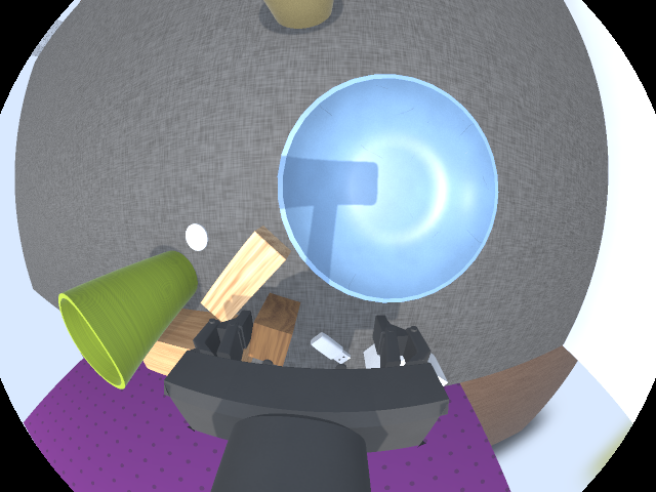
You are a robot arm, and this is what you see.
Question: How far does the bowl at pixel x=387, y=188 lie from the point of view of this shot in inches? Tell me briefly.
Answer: Depth: 5.5 inches.

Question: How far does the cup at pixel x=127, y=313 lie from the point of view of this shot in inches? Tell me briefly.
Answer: Depth: 3.3 inches.

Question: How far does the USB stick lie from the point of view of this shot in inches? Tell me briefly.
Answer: Depth: 6.9 inches.

